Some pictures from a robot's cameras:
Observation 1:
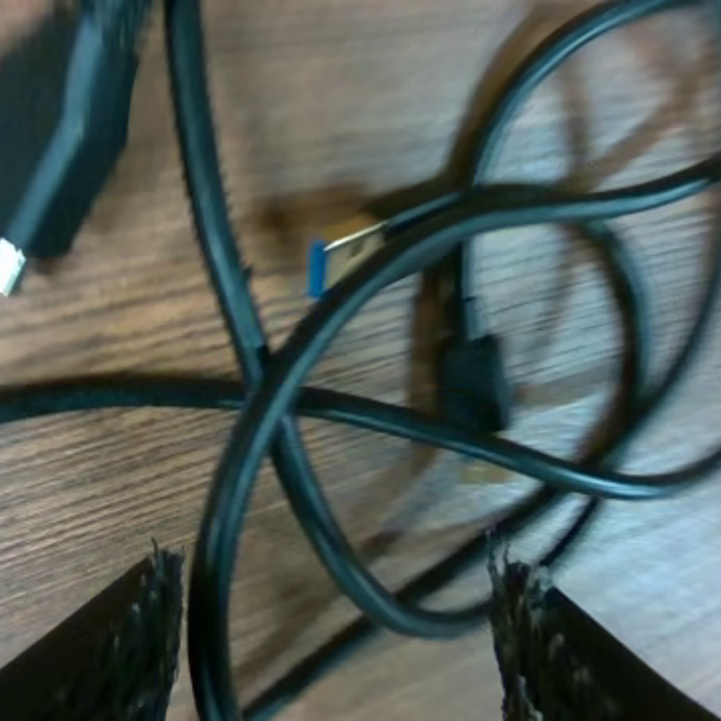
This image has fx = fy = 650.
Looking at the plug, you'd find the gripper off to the right in this shot.
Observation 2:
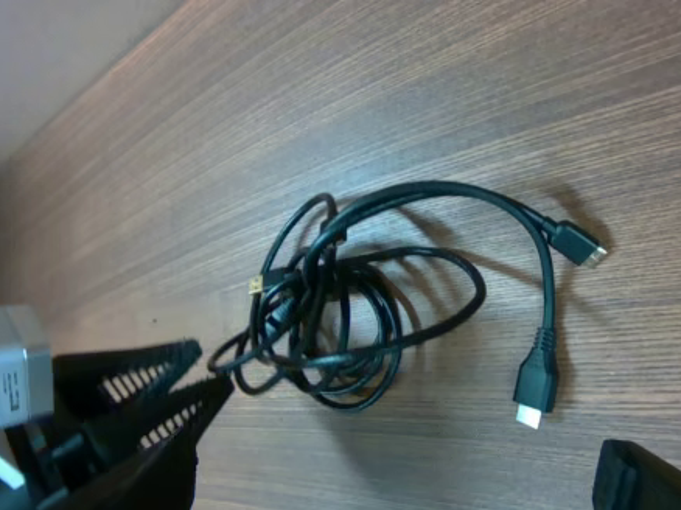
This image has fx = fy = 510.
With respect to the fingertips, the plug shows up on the right side of the frame.
